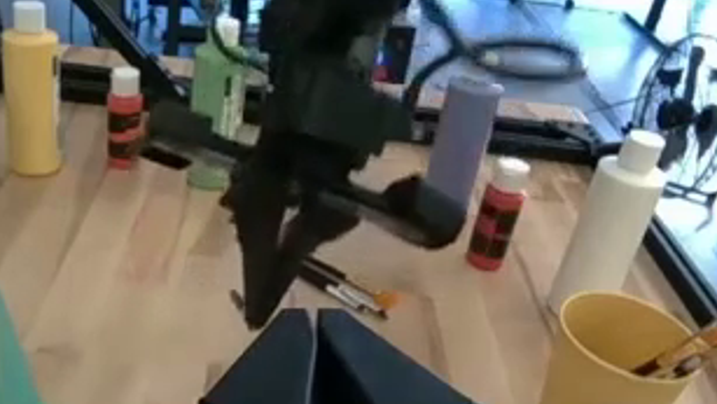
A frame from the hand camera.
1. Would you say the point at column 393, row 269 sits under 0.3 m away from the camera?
No
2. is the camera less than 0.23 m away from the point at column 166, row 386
No
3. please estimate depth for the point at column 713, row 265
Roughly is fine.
Around 2.49 m
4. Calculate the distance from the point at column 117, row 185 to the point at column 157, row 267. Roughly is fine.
Around 0.14 m
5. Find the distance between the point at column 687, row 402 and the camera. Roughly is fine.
Around 0.59 m
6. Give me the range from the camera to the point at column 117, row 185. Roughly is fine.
Around 0.71 m
